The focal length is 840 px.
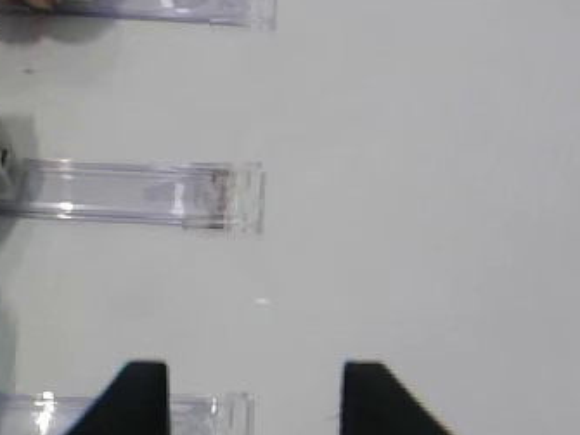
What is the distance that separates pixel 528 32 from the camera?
0.500 m

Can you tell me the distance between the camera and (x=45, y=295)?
14.69 inches

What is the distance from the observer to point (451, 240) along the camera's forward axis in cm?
40.4

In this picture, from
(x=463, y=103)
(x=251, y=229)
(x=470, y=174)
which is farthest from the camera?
(x=463, y=103)

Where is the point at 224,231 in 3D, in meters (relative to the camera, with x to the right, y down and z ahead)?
(-0.031, 0.007, 0.401)

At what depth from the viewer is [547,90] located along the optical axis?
470 mm

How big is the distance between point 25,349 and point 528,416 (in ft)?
0.697

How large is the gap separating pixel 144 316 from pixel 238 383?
0.174ft

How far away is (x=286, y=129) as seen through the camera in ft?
1.454

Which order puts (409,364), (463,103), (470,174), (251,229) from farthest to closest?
(463,103)
(470,174)
(251,229)
(409,364)

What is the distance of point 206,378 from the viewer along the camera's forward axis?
1.154 ft

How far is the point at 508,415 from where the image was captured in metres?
0.349

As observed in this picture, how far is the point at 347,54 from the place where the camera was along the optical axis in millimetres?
481

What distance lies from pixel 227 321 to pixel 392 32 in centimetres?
21.5

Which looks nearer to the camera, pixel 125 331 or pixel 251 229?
pixel 125 331

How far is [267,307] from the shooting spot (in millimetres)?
375

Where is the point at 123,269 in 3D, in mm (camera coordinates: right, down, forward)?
(-76, 24, 384)

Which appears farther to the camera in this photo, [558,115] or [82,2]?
[82,2]

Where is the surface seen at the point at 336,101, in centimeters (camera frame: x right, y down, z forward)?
(2.5, -6.2, 45.8)

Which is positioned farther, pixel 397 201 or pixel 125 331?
pixel 397 201

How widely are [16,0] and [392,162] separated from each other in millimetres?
225

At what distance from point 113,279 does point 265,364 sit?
8.1 cm

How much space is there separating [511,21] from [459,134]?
100 millimetres
